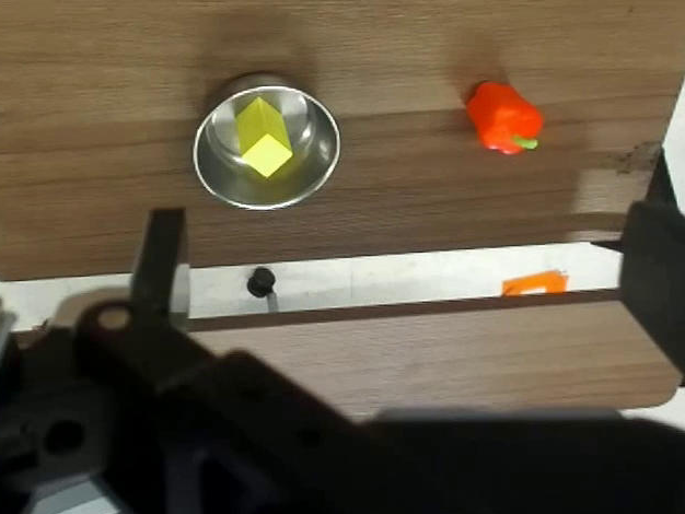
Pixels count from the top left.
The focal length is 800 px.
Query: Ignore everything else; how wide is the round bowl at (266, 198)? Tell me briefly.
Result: 0.13 m or so.
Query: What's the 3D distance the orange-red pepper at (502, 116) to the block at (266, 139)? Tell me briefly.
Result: About 0.19 m apart.
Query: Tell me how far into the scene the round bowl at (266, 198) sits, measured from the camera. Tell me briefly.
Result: Close to 0.71 m.
